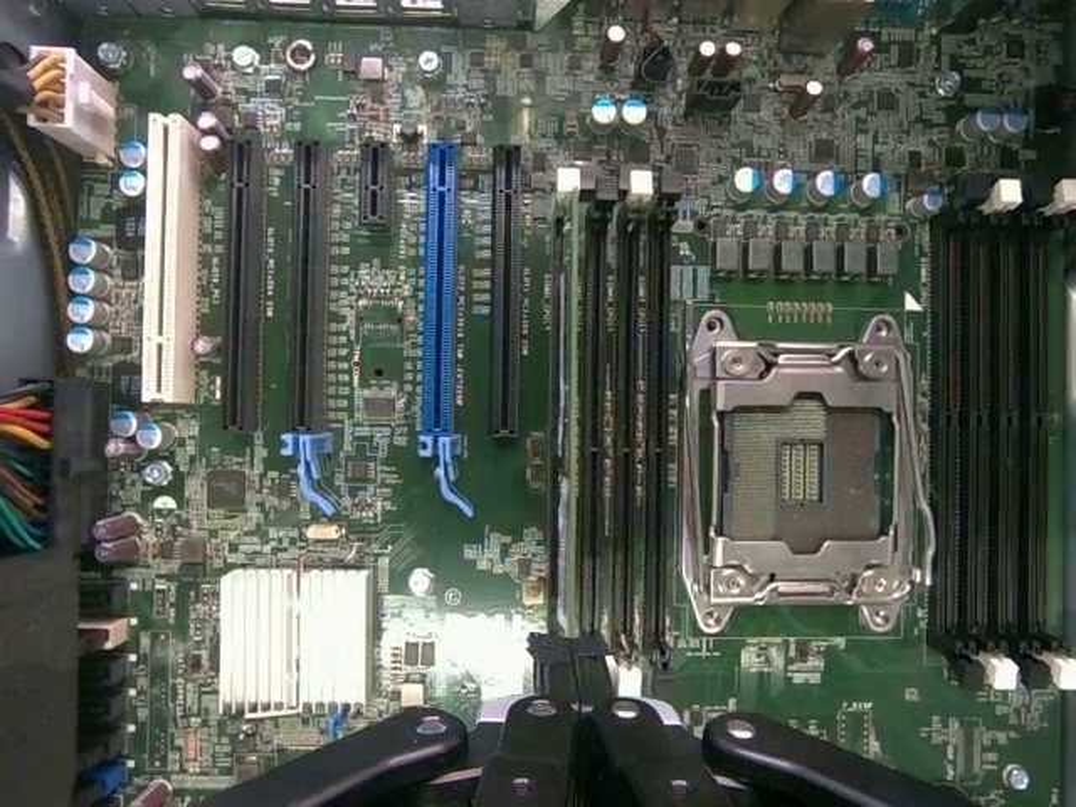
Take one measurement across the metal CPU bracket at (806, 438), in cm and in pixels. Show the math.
Real span ≈ 8.3 cm
Edge pixels: (805, 344), (808, 603)
Span in the image = √((808 − 805)² + (603 − 344)²) = 259 px
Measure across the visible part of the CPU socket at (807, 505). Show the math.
Real span ≈ 8.3 cm
Edge pixels: (807, 343), (807, 602)
Span in the image = 602 − 343 = 259 px
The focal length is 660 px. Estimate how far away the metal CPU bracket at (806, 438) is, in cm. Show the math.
Depth = focal length × real span / span in the image = 660 × 8.3 / 259 = 21.2 cm
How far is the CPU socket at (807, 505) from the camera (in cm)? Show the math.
Depth = focal length × real span / span in the image = 660 × 8.3 / 259 = 21.2 cm
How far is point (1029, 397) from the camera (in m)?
0.216
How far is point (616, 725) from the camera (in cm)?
9.6
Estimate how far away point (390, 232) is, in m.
0.212
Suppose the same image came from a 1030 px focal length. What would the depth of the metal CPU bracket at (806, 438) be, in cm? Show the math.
Depth = focal length × real span / span in the image = 1030 × 8.3 / 259 = 33.0 cm
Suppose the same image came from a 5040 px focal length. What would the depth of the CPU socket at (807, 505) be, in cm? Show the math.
Depth = focal length × real span / span in the image = 5040 × 8.3 / 259 = 161.5 cm
